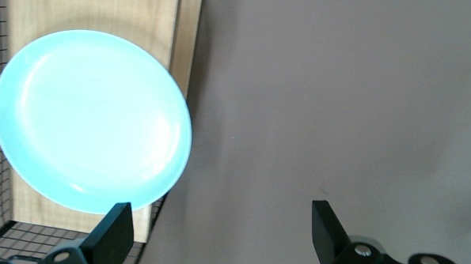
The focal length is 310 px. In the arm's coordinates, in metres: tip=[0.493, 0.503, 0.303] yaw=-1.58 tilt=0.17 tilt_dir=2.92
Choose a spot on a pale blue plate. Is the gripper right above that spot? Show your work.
Pale blue plate: pixel (92, 115)
Spot straight below the gripper: (240, 79)
Error right in the picture ≈ -0.139 m
Error up in the picture ≈ 0.003 m
Picture right, in the arm's axes = (cos(yaw), sin(yaw)) = (cos(-1.58), sin(-1.58)) = (-0.009, -1.000)
Picture up, in the arm's axes = (-sin(yaw), cos(yaw)) = (1.000, -0.009)
Move = error right * picture right + error up * picture up = -0.139 * (-0.009, -1.000) + 0.003 * (1.000, -0.009) = (0.004, 0.139) m
New position = tip + move = (0.493, 0.503) + (0.004, 0.139) = (0.497, 0.642) m
Length of the move = sqrt(0.004^2 + 0.139^2) = 0.139 m
Lined up (within 0.02 m)? 0.139 >= 0.02, so no
